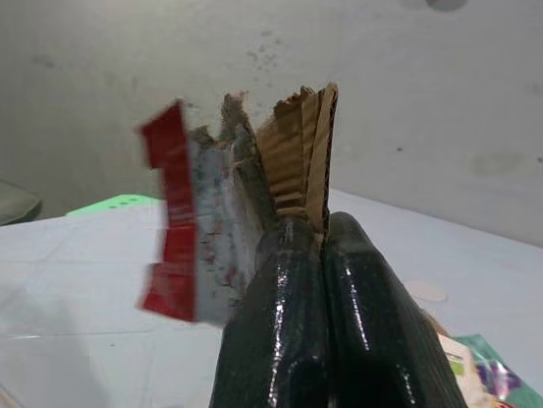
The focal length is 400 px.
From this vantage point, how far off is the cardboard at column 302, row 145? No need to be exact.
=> The depth is 0.11 meters.
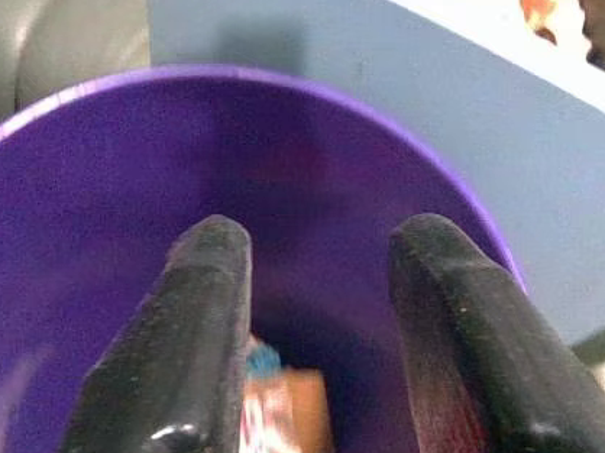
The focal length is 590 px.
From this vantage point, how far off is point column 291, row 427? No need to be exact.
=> The depth is 0.44 meters.
